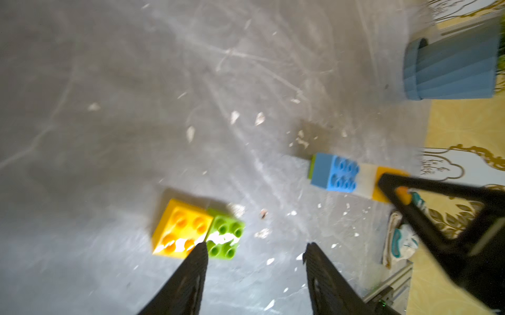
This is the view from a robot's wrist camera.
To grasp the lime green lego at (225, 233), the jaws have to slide left.
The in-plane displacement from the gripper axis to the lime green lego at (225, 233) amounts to 0.9 inches to the left and 1.3 inches down.
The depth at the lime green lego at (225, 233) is 5.7 inches.
